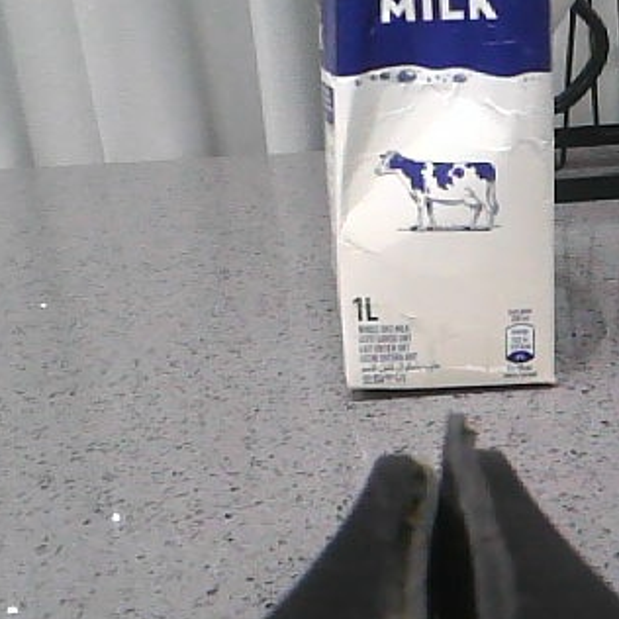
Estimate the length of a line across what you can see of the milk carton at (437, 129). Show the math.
Real span ≈ 7.1 cm
Edge pixels: (325, 130), (551, 128)
Span in pixels = √((551 - 325)² + (130 - 128)²) = 226 px
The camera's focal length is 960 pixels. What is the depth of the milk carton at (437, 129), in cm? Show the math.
Distance from the camera = focal length × real span / span in pixels = 960 × 7.1 / 226 = 30.2 cm
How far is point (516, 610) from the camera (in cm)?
7.7
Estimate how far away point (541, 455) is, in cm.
30.2
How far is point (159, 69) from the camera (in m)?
0.688
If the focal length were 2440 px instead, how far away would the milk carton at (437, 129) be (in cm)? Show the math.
Distance from the camera = focal length × real span / span in pixels = 2440 × 7.1 / 226 = 76.7 cm
